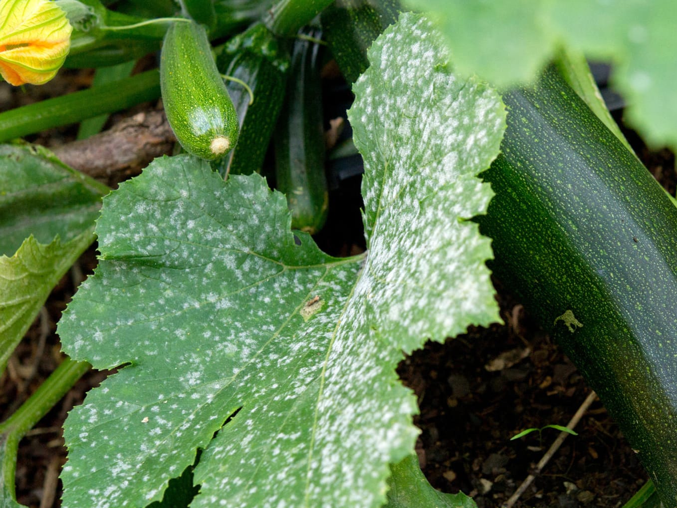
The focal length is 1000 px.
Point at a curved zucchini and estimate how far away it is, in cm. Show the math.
Position in the image: (302, 141)
Edge pixels: (302, 40), (304, 230)
Apparent size = √((304 − 302)² + (230 − 40)²) = 190 px
Real size ≈ 14.8 cm
Distance from the camera = focal length × real size / apparent size = 1000 × 14.8 / 190 = 77.9 cm
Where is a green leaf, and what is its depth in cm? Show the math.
Position in the image: (542, 428)
Edge pixels: (511, 437), (577, 432)
Apparent size = √((577 − 511)² + (437 − 432)²) = 66 px
Real size ≈ 4.5 cm
Distance from the camera = focal length × real size / apparent size = 1000 × 4.5 / 66 = 68.2 cm
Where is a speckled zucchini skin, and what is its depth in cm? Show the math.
Position in the image: (195, 93)
Edge pixels: (176, 23), (213, 157)
Apparent size = √((213 − 176)² + (157 − 23)²) = 139 px
Real size ≈ 8.9 cm
Distance from the camera = focal length × real size / apparent size = 1000 × 8.9 / 139 = 64.0 cm
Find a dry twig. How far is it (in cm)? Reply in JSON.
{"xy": [551, 450], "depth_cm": 74.0}
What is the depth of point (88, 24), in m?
0.68
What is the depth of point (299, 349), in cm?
62.2
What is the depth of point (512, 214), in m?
0.65
